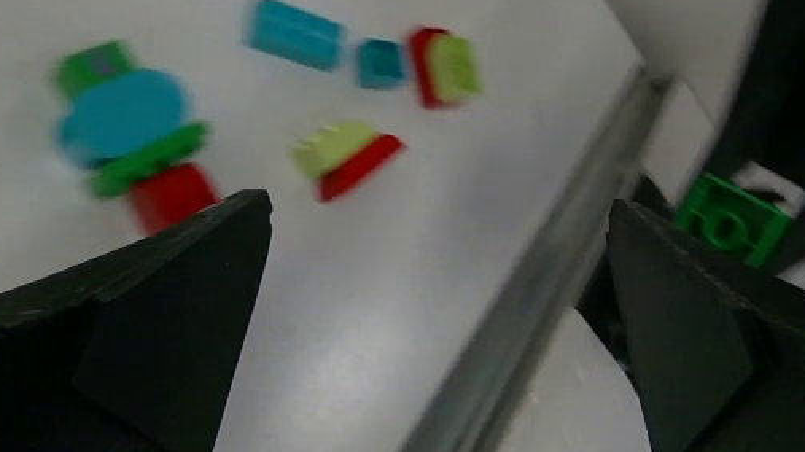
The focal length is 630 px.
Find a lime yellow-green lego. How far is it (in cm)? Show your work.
Position in the image: (338, 142)
Endpoints: (297, 167), (366, 124)
Span in the image = √((366 − 297)² + (167 − 124)²) = 81 px
Actual span ≈ 5.3 cm
Depth = focal length × actual span / span in the image = 630 × 5.3 / 81 = 41.2 cm
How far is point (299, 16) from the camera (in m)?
0.424
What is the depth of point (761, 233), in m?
0.231
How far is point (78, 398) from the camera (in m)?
0.077
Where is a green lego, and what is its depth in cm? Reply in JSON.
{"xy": [719, 214], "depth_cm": 23.4}
